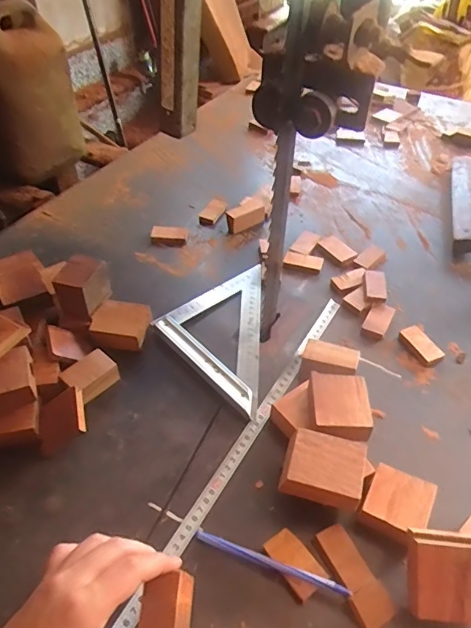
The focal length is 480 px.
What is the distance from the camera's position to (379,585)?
39.8cm

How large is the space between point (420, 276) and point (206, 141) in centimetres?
52.4

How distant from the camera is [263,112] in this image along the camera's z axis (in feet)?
1.42

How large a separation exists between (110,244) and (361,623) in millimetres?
574

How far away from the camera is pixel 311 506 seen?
17.88 inches

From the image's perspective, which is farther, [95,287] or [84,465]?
[95,287]

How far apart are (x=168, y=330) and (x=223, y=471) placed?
19.7cm

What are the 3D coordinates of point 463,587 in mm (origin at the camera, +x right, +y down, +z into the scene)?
(180, 216, 377)

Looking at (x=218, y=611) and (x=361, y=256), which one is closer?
(x=218, y=611)

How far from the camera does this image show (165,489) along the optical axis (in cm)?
46.7

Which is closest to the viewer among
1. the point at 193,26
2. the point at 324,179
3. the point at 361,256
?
the point at 193,26

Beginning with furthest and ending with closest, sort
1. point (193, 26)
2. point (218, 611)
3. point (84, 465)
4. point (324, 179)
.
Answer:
point (324, 179) > point (84, 465) > point (218, 611) > point (193, 26)

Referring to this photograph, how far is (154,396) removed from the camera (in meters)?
0.55

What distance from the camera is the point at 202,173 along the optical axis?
0.92 meters

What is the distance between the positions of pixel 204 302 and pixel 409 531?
1.205 ft

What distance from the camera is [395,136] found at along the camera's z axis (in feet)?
3.24

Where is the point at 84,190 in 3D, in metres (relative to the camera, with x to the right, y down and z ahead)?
(-0.257, -0.210, 0.825)

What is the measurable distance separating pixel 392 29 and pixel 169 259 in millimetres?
2250

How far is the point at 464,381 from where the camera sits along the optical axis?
0.57m

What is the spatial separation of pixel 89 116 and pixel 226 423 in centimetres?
165.3

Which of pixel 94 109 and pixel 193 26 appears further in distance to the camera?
pixel 94 109

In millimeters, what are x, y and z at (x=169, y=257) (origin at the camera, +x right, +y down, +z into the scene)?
(-97, -83, 710)

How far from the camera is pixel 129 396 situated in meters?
0.55
